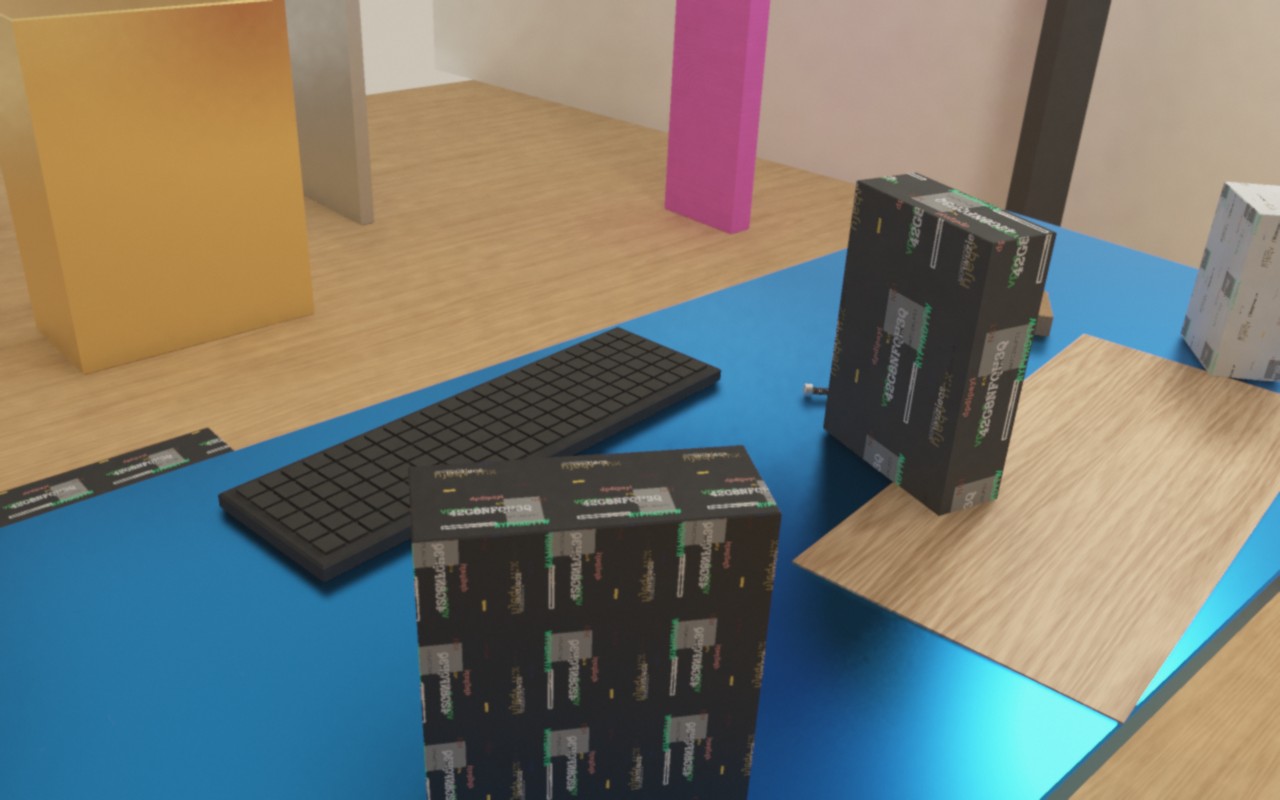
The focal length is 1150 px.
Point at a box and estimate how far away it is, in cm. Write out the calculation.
Pixel: (934, 336)
Edges: (894, 482), (960, 191)
Size in the image = √((960 − 894)² + (482 − 191)²) = 298 px
True size ≈ 23.0 cm
Distance = focal length × true size ÷ size in the image = 1150 × 23.0 ÷ 298 = 88.8 cm
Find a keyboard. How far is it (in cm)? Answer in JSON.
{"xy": [481, 422], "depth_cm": 94.5}
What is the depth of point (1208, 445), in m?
0.997
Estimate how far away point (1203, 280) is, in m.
1.159
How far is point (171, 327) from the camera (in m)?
2.906
